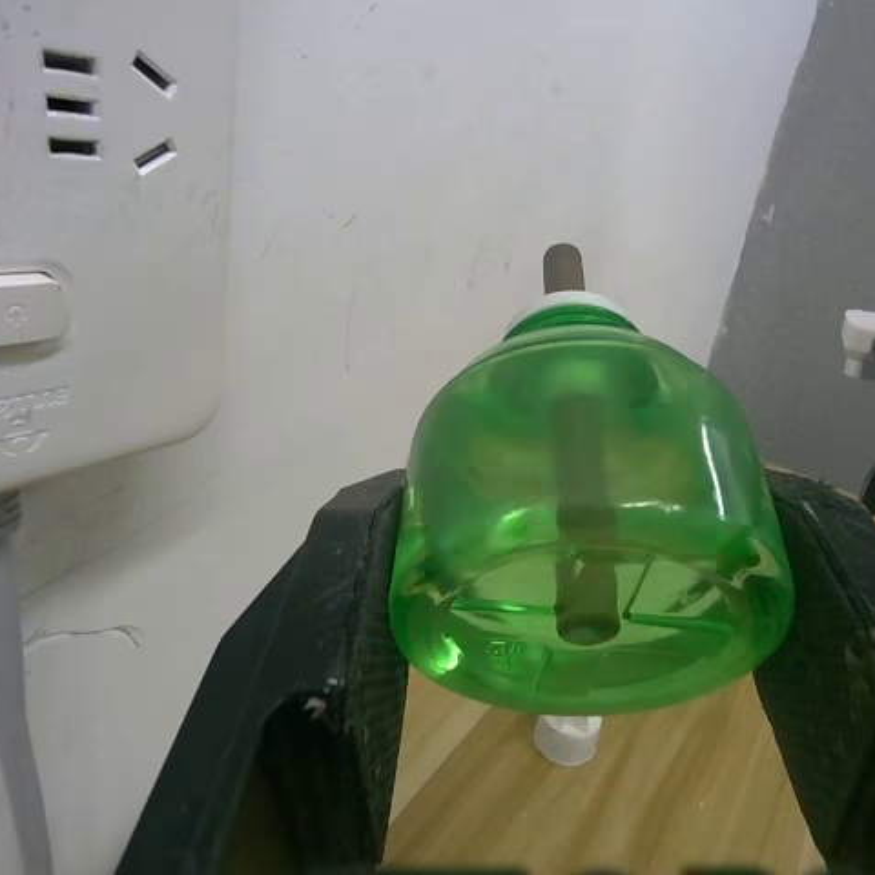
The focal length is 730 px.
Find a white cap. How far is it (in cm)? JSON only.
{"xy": [567, 739], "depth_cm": 30.0}
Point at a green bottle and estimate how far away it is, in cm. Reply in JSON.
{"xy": [591, 566], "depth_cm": 7.2}
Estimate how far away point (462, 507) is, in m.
0.074
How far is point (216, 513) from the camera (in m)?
0.228
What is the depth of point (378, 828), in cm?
6.9
